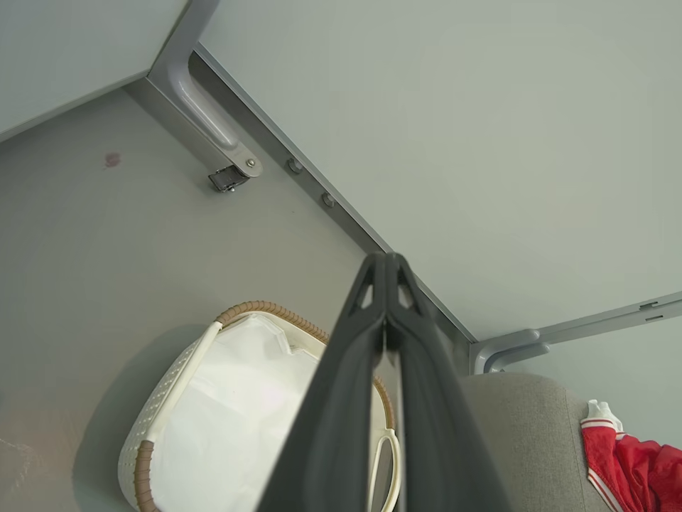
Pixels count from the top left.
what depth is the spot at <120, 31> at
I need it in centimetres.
~37.6 cm
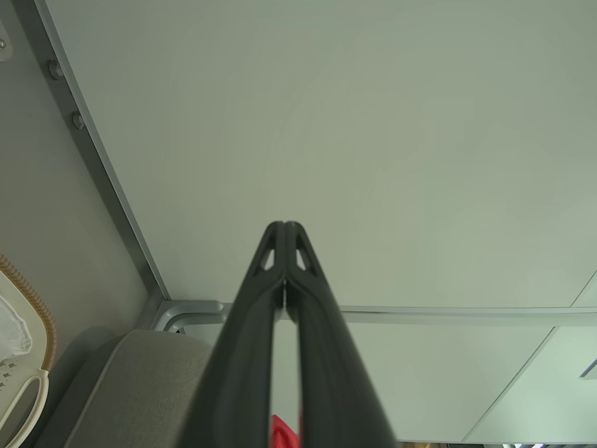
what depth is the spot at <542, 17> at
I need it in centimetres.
~43.2 cm
